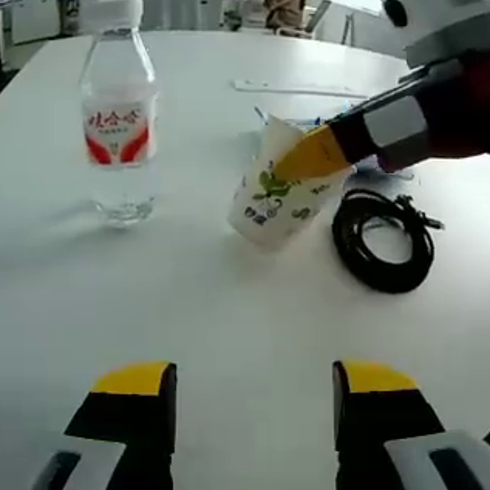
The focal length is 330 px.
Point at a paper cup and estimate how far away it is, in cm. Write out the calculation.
Pixel: (271, 209)
Edges: (250, 171), (321, 207)
Span in the image = √((321 − 250)² + (207 − 171)²) = 80 px
True span ≈ 5.4 cm
Depth = focal length × true span ÷ span in the image = 330 × 5.4 ÷ 80 = 22.3 cm
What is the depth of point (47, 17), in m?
3.33
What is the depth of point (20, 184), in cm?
27.1
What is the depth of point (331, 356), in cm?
19.7
